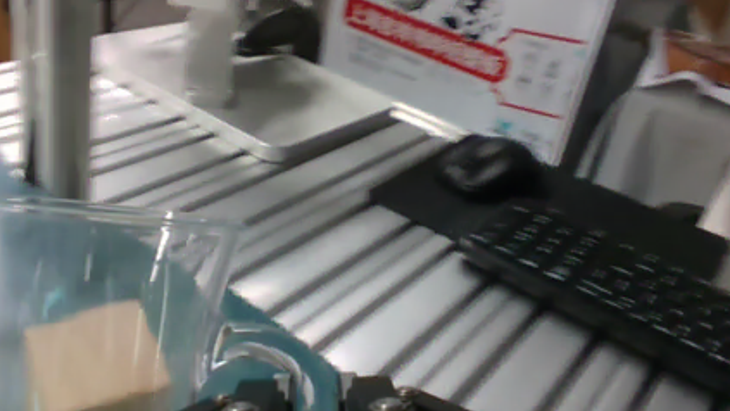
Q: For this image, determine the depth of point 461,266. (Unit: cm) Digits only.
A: 58.3
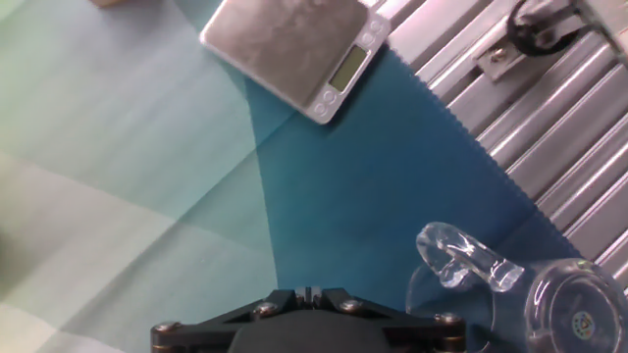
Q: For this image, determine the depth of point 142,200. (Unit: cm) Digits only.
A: 36.8
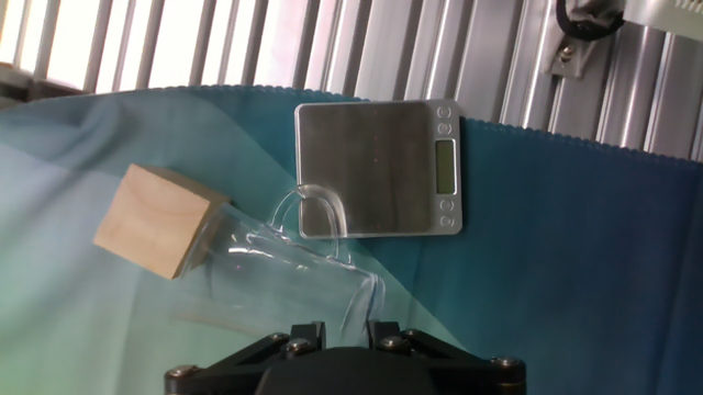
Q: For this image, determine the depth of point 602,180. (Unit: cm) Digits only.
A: 39.7
